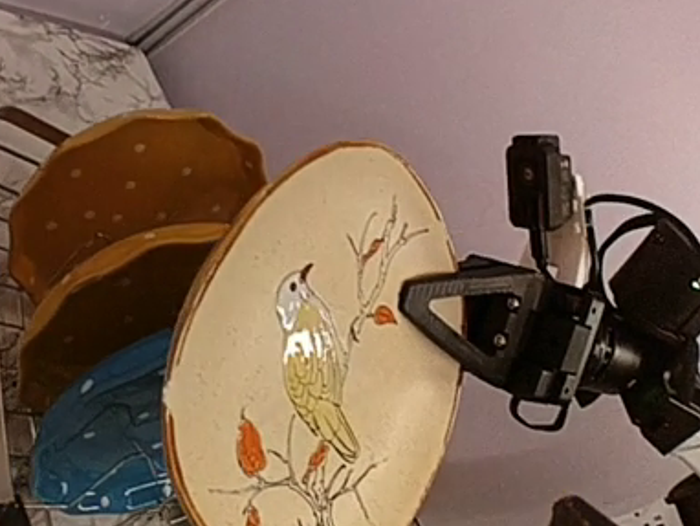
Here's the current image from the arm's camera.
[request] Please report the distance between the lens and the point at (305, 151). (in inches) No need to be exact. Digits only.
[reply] 31
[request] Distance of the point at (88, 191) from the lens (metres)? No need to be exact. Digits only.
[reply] 0.37
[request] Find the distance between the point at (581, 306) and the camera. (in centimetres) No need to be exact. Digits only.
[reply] 32
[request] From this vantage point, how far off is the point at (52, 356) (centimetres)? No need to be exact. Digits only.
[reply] 32
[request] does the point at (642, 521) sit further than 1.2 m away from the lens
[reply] Nope
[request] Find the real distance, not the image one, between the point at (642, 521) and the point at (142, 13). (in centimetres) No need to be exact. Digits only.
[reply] 86
